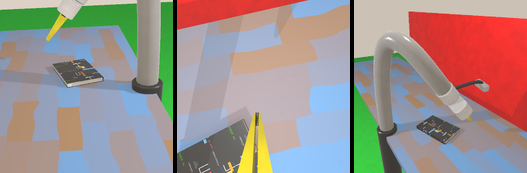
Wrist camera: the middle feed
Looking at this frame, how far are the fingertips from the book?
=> Approximately 14.6 cm.
